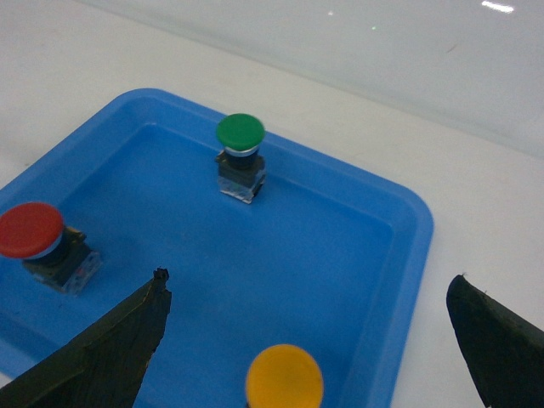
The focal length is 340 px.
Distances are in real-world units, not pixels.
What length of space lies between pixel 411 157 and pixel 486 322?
31.8 centimetres

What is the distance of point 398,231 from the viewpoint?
0.989 feet

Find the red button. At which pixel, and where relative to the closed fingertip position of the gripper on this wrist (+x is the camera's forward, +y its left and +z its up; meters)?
[30, 230], offset (0.103, 0.159, 0.012)

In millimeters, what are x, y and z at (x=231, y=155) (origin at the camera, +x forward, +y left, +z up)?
(270, 37, 45)

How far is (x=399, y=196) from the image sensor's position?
29.6 cm

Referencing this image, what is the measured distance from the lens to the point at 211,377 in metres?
0.230

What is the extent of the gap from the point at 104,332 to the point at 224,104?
359 millimetres

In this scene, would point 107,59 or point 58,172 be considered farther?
point 107,59

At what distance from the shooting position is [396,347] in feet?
0.736

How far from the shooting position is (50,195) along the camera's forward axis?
293 millimetres

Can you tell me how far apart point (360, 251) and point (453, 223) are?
0.336 ft

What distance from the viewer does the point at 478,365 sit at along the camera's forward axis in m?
0.087

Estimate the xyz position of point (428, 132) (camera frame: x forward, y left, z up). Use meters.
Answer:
(0.404, -0.178, 0.096)

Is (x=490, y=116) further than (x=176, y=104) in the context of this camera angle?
Yes

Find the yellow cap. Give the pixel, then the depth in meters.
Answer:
(285, 377), 0.166 meters

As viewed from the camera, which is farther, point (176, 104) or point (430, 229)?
point (176, 104)

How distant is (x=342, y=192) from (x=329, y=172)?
2.3 centimetres

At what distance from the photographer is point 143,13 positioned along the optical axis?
0.505 metres

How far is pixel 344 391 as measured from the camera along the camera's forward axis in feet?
0.754
